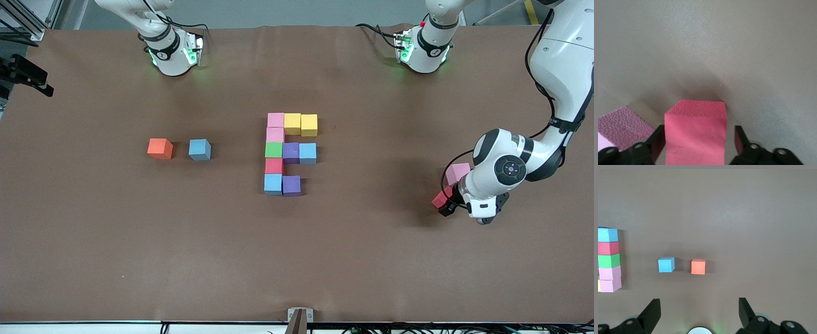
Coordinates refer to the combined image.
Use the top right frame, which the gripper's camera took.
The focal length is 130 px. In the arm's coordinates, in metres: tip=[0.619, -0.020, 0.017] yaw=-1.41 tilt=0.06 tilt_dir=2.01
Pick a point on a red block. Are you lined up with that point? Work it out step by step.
Red block: at (695, 132)
Where the gripper would land: (700, 134)
Error right in the picture ≈ -0.001 m
Error up in the picture ≈ 0.019 m
Picture right, in the arm's axes = (cos(yaw), sin(yaw)) = (cos(-1.41), sin(-1.41)) = (0.160, -0.987)
Picture up, in the arm's axes = (-sin(yaw), cos(yaw)) = (0.987, 0.160)
Move = error right × picture right + error up × picture up = -0.001 × (0.160, -0.987) + 0.019 × (0.987, 0.160) = (0.019, 0.004) m
Goal = tip + move = (0.619, -0.020) + (0.019, 0.004) = (0.638, -0.016) m
Distance to move = √(0.019² + 0.004²) = 0.019 m
Lined up (within 0.02 m)? 0.019 < 0.02, so yes
